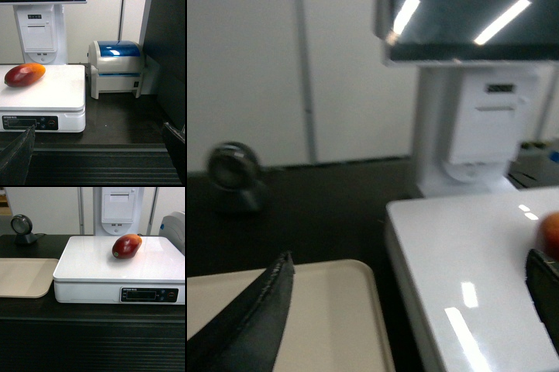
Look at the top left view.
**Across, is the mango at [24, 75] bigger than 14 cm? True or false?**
false

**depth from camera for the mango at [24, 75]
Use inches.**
around 15.9 in

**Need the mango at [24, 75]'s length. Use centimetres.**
around 12.1 cm

